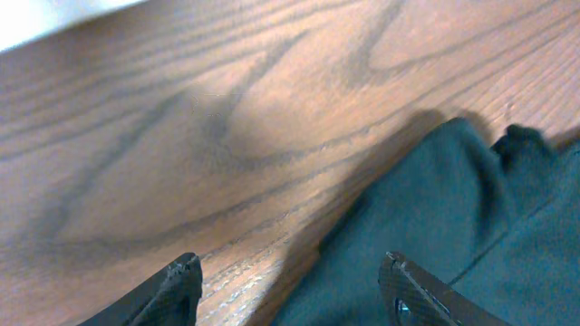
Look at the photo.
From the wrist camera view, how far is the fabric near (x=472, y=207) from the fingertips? 5 in
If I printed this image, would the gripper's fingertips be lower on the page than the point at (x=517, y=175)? yes
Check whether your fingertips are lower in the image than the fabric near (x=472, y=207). yes
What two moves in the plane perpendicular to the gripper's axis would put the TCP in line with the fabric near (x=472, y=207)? right: 4 in, down: 1 in
